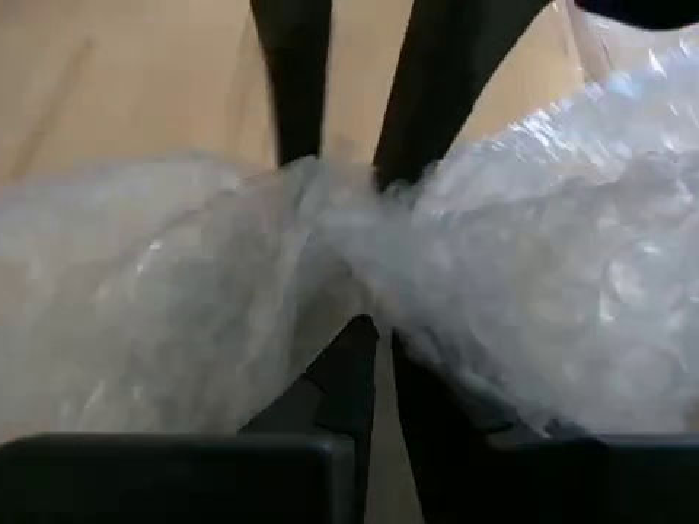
what's the gap in depth from the spot at x=99, y=230 to the spot at x=350, y=34
Roughly is fine. -> 2 inches
Does the spot at x=80, y=325 lie beyond 9 inches of the camera? -> No
How far is the spot at x=56, y=144 from me, looking through this camera? Roughly is fine. -> 8 inches
Along the viewing direction, how far away is the spot at x=312, y=392? Roughly is fine. -> 3 inches
